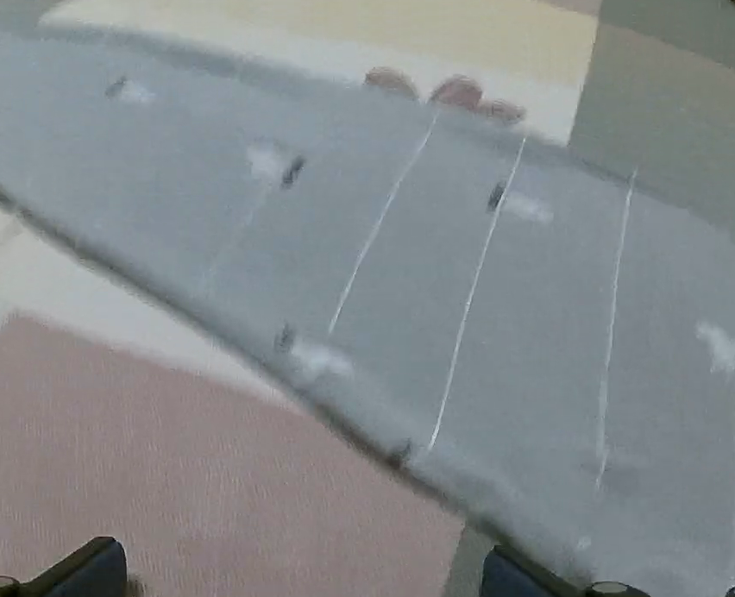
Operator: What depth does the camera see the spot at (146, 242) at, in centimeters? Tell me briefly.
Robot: The spot at (146, 242) sits 20.9 centimeters from the camera.
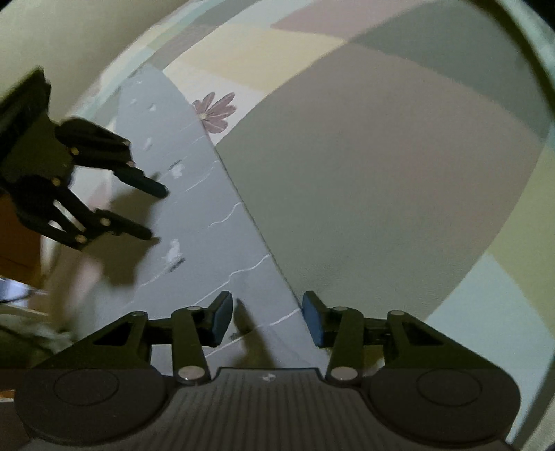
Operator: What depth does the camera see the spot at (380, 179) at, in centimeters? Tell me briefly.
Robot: The spot at (380, 179) sits 16.4 centimeters from the camera.
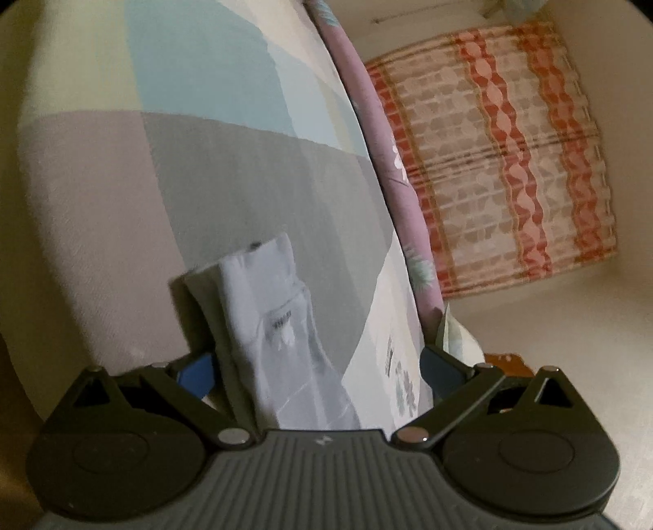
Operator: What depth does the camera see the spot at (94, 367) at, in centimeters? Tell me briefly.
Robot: The spot at (94, 367) sits 7.5 centimeters from the camera.
